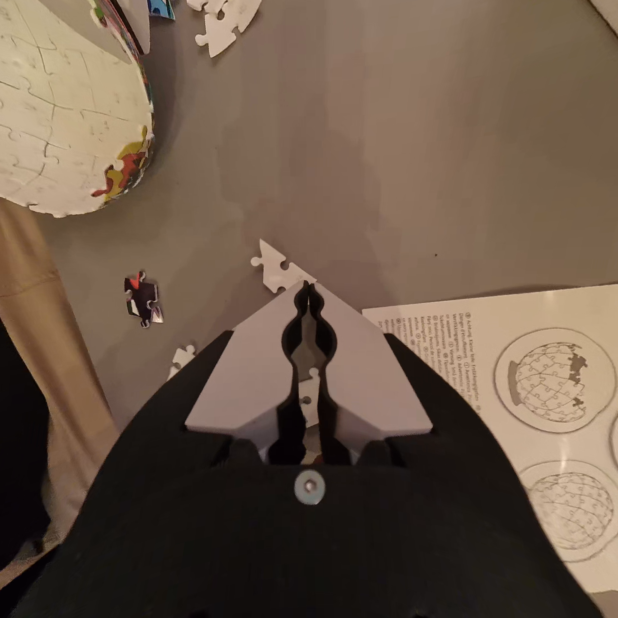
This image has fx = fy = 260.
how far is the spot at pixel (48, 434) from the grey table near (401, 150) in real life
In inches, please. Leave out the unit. 14.1
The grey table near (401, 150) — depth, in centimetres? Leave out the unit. 13.9
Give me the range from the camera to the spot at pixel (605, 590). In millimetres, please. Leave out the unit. 127
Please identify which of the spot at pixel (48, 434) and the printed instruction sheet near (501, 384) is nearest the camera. printed instruction sheet near (501, 384)
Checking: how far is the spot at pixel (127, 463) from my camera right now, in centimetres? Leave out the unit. 5.6
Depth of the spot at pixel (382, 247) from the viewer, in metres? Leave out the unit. 0.145
